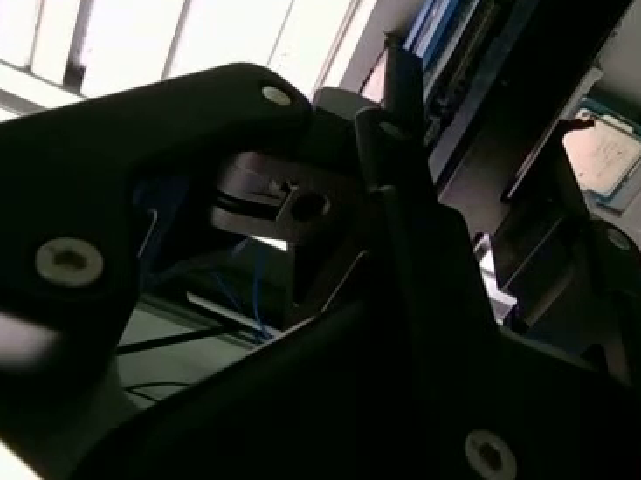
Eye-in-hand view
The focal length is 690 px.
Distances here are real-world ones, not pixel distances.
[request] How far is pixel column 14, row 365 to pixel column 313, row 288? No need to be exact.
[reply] 2 inches
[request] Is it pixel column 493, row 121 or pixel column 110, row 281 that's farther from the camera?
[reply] pixel column 493, row 121
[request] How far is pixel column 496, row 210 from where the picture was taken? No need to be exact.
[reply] 5 inches
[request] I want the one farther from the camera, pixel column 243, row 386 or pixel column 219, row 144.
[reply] pixel column 219, row 144
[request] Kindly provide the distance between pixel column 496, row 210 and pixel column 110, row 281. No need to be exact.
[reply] 3 inches
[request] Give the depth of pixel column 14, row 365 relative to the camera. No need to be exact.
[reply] 3 inches
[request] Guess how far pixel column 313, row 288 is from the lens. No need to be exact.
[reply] 4 inches
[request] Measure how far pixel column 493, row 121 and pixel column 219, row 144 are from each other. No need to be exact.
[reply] 2 inches
